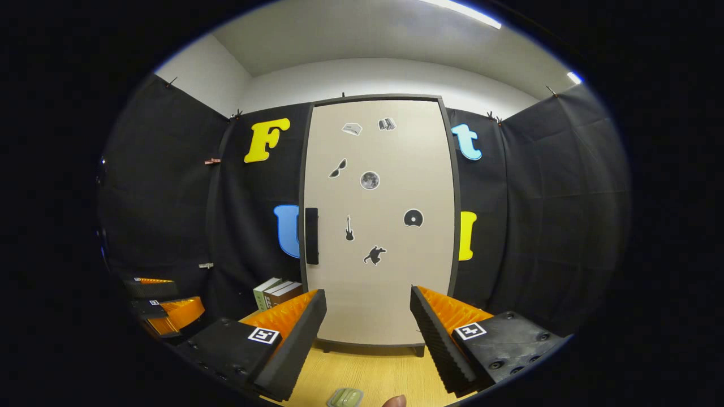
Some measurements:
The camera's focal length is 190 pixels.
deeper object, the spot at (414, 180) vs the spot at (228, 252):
spot at (228, 252)
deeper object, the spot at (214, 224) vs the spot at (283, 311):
spot at (214, 224)
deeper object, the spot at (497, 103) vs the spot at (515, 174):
spot at (497, 103)
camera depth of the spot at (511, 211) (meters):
0.92
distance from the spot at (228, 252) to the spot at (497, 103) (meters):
2.29
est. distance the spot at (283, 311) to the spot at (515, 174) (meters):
1.35
